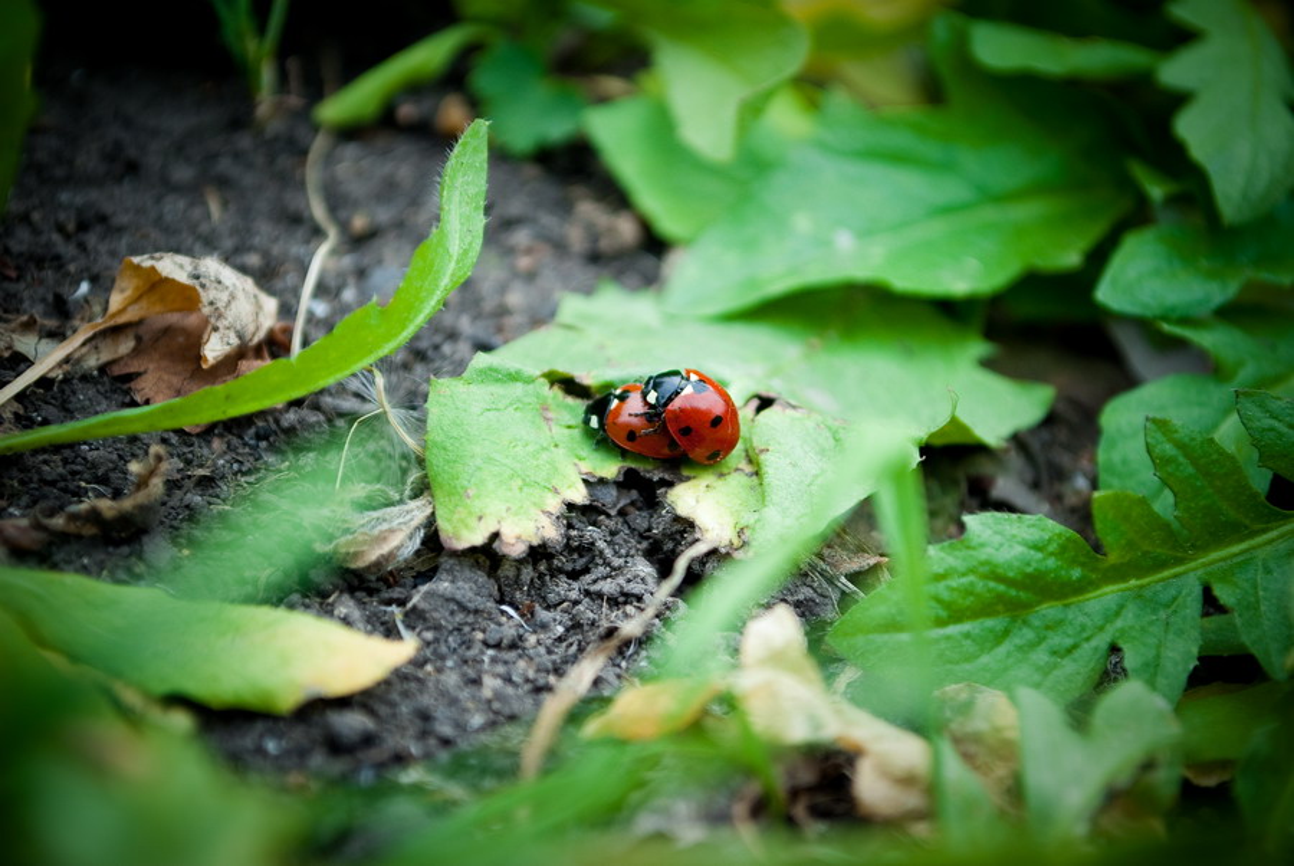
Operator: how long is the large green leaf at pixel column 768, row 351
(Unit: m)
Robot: around 0.044 metres
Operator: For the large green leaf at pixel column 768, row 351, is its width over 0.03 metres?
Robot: no
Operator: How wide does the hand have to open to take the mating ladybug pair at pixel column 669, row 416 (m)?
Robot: around 0.006 metres
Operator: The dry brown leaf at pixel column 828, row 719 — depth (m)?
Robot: around 0.064 metres
